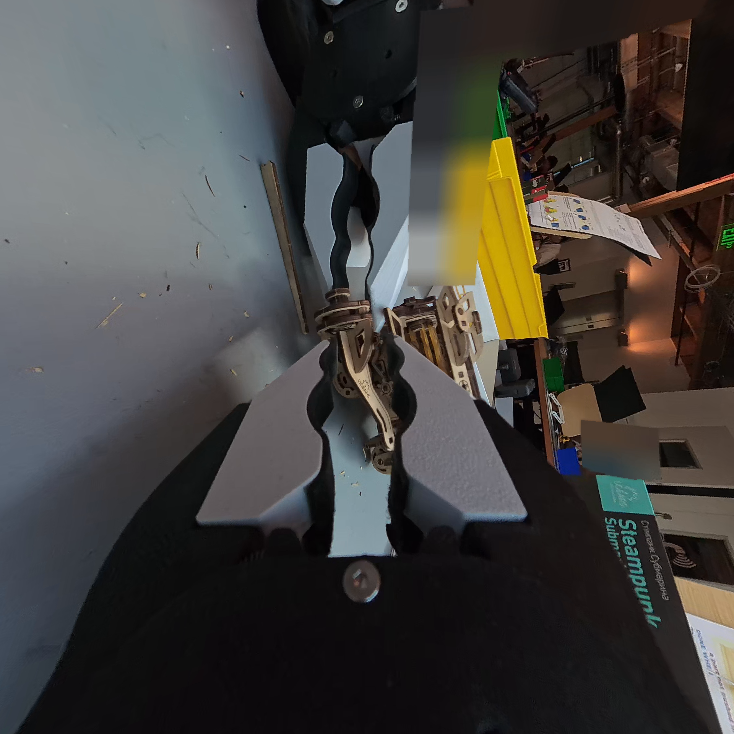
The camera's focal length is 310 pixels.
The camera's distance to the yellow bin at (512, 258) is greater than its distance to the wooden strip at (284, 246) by 0.287 m.
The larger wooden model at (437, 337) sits 0.173 m from the camera.
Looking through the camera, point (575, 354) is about 3.091 m away.
